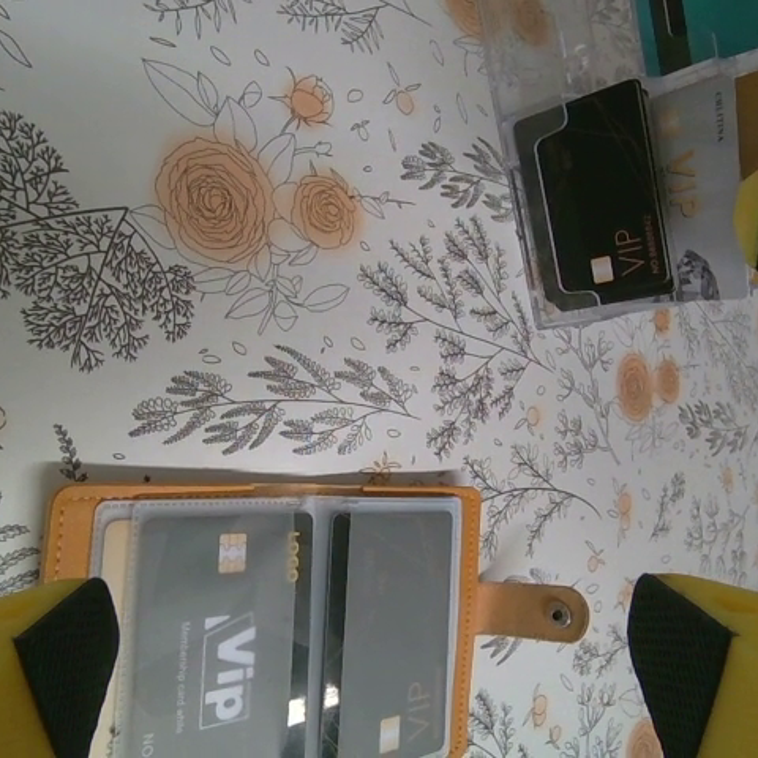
- in this photo, which way does the dark card at (390, 559) have to slide to end up at the grey VIP card at (218, 585): right or left?
- Left
- moving the gripper 3.3 cm forward: do the fingertips end up past the card holder at (302, 619)? Answer yes or no.
- No
- Does going left move the gripper away from the card holder at (302, 619)? Answer yes or no.
- No
